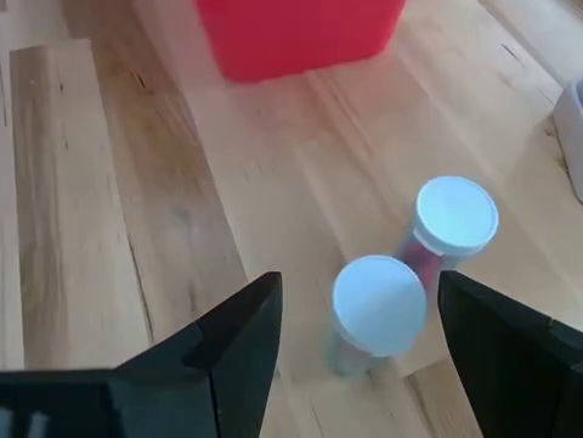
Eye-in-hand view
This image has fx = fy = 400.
need width of the white cap near 378,296
(1) 2.5 centimeters
(2) 1.2 centimeters
Answer: 1
From this vantage point, how far off is the white cap near 378,296?
(1) 2.4 centimeters
(2) 5.1 centimeters
(3) 10.7 centimeters
(4) 1.1 centimeters
Answer: 3
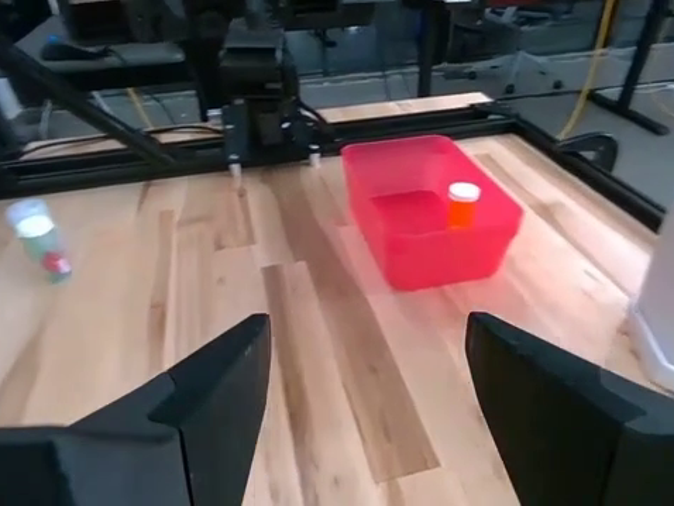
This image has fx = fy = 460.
From this vantage point, how far off is the bottle near 30,219?
(1) 41.0 centimeters
(2) 261.2 centimeters
(3) 140.9 centimeters
(4) 76.0 centimeters
Answer: 1
